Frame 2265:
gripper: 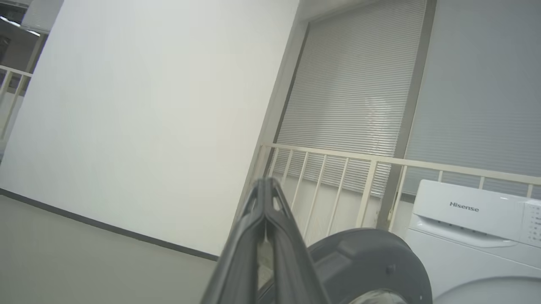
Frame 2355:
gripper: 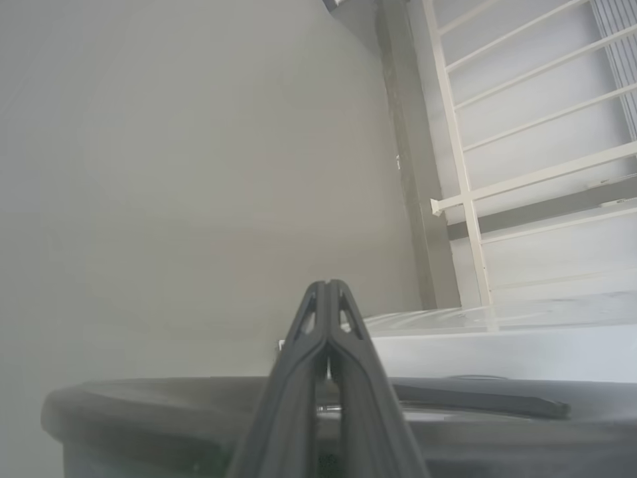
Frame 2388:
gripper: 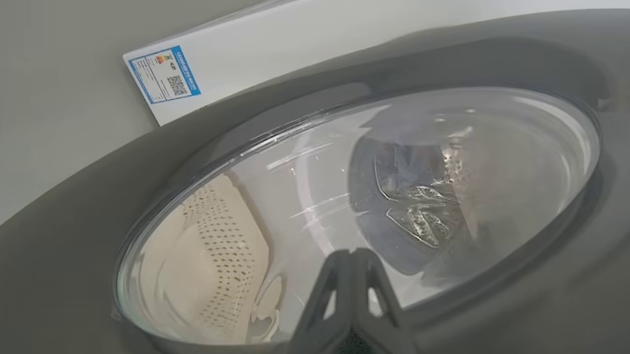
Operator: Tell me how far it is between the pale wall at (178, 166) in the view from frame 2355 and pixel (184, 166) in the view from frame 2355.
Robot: 1.2 cm
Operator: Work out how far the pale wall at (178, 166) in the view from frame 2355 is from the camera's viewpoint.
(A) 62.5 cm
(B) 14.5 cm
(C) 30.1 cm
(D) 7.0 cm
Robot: A
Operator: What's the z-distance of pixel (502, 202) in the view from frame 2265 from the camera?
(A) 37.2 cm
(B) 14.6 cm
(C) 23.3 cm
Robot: A
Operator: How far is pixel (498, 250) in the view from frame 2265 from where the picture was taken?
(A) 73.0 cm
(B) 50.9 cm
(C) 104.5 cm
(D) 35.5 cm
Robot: D
